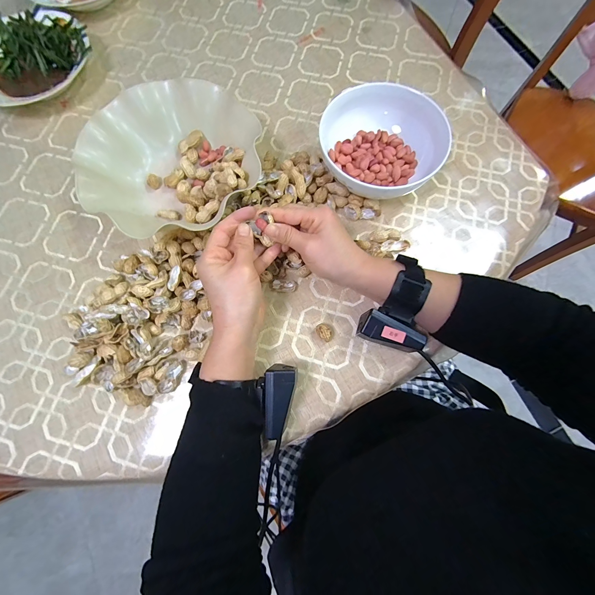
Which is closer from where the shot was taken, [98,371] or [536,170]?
[98,371]

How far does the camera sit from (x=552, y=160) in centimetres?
87.7

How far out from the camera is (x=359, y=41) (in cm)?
45.4

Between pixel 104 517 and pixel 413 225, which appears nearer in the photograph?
pixel 413 225

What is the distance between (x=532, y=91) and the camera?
0.813 meters

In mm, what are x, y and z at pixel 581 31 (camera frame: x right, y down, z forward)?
(745, -698, 695)

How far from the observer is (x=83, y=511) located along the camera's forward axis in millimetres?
915

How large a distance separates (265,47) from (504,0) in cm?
235.2

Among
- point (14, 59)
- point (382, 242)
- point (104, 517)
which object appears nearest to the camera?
point (382, 242)

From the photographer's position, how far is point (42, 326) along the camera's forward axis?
336mm

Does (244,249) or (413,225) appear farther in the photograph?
(413,225)

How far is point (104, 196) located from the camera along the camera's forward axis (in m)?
0.325

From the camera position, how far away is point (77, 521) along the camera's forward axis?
2.970 ft

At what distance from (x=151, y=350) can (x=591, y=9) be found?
48.69 inches

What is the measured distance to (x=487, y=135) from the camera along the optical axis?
0.398 meters

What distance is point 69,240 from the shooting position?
366mm

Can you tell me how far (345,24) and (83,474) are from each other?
0.763 metres

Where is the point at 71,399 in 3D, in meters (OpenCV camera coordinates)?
(-0.266, 0.120, 0.312)

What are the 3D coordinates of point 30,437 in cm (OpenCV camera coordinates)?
(-30.4, 16.0, 30.2)

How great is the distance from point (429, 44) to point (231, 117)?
375 mm

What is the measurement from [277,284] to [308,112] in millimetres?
287

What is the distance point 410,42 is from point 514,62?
153.0cm

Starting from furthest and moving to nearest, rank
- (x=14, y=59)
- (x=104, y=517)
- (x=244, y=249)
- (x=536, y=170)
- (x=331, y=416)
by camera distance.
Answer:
(x=104, y=517) → (x=14, y=59) → (x=536, y=170) → (x=331, y=416) → (x=244, y=249)
